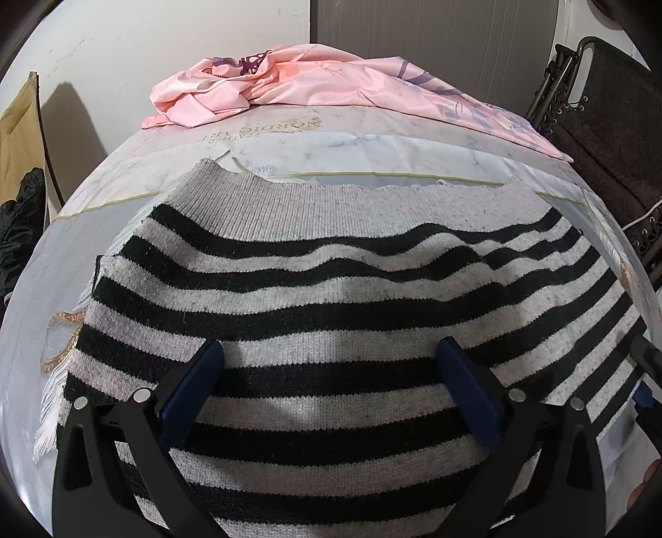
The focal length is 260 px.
Q: Work out how far the point at (269, 252) is from the point at (196, 459). (in inches) Digits only.
A: 4.8
Q: Say which is nearer to the lens: the point at (421, 263) or the point at (405, 220).
A: point at (421, 263)
Q: Along the viewing direction, how far away is the grey-and-black striped knitted sweater at (331, 297)? (in inches) Digits only.
A: 4.8
